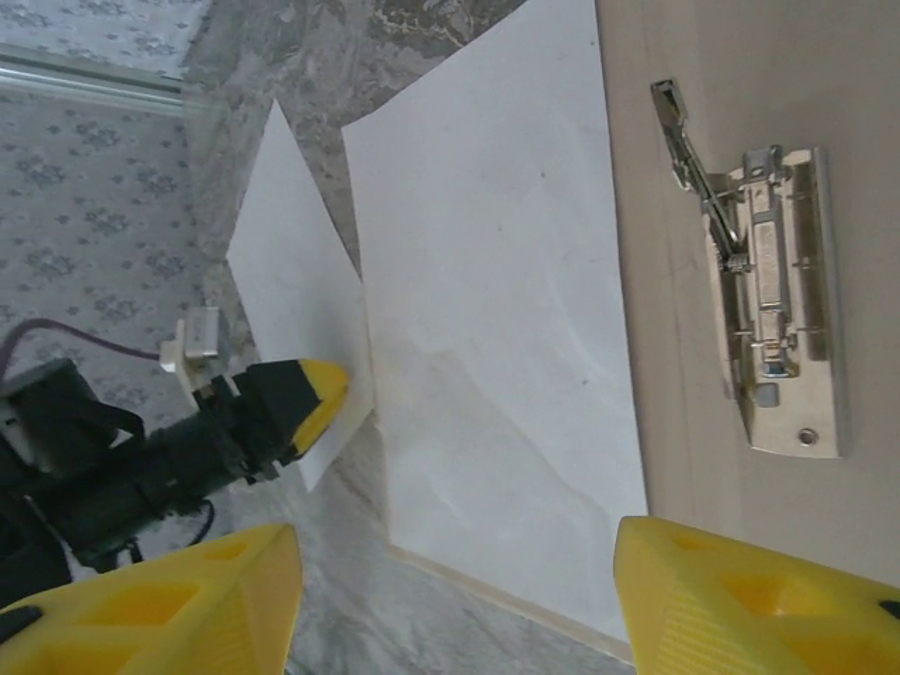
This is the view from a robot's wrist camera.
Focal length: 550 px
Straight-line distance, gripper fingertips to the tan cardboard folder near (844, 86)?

about 18.0cm

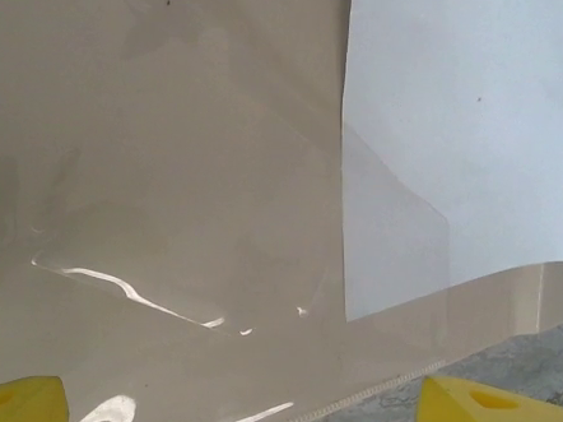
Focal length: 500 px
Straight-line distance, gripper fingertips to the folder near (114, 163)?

about 6.9cm

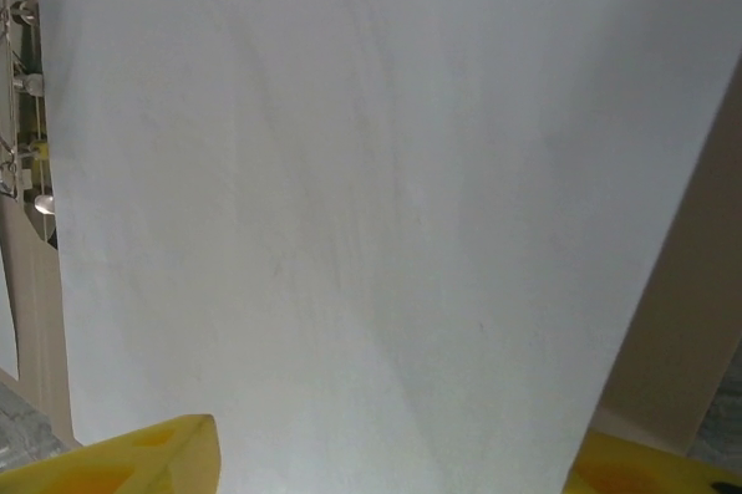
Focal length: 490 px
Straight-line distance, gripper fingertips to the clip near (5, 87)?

about 20.1cm

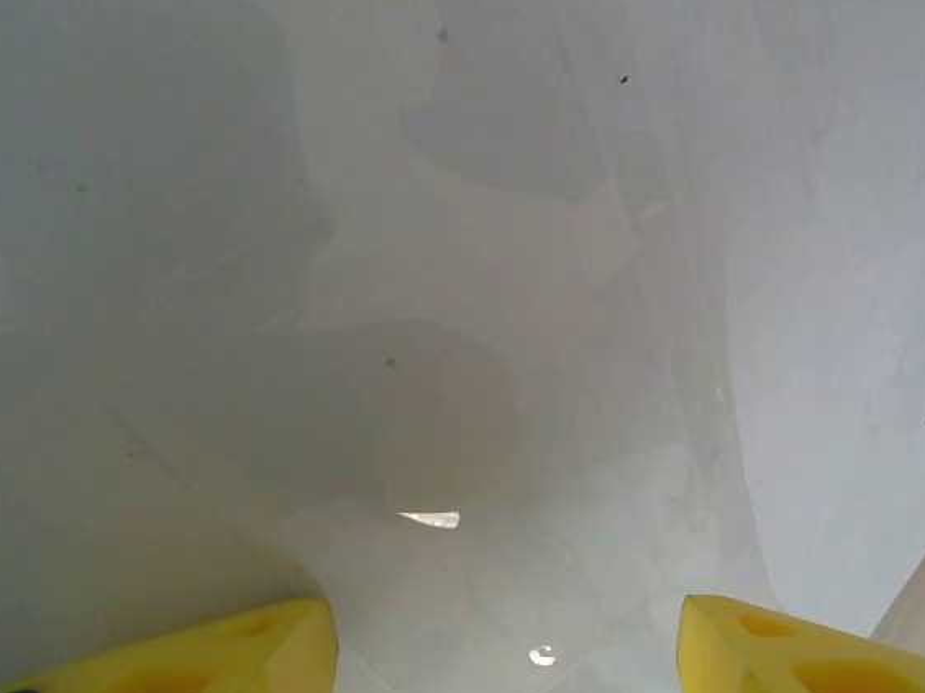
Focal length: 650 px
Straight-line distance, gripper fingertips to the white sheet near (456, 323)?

about 4.5cm

